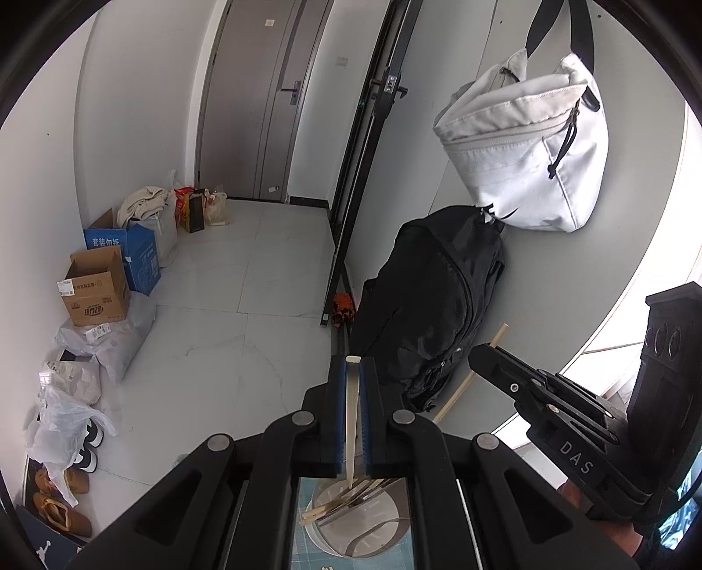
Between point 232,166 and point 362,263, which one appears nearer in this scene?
point 362,263

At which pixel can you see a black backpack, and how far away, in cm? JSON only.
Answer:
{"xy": [435, 307], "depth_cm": 40.2}

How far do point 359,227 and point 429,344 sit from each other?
3.193 ft

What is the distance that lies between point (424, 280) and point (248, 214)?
1.855 m

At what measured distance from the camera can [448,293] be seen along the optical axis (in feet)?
1.266

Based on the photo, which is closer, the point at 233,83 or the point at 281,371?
the point at 281,371

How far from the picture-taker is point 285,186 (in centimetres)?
218.3

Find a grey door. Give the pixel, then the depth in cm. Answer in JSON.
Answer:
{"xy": [263, 101], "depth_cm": 164.7}

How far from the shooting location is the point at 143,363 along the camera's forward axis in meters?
0.779

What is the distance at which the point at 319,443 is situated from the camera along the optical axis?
0.072 metres

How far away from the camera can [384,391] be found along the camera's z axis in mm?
93

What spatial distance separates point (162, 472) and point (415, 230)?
0.927 meters

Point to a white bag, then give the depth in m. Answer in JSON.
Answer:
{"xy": [527, 149], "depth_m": 0.198}

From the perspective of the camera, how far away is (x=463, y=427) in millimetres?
477

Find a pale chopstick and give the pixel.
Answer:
(352, 417)

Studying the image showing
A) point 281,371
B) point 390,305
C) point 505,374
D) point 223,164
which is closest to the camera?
point 505,374

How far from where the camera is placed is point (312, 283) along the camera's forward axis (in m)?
1.419

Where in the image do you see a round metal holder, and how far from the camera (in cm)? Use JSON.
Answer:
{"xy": [364, 522], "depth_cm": 24.0}

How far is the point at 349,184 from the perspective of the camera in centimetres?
180.9

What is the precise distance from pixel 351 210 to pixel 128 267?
3.063ft

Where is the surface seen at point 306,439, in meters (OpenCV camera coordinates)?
(-0.013, 0.042, 0.073)

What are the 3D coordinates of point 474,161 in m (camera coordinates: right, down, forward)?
(0.139, -0.155, 0.251)
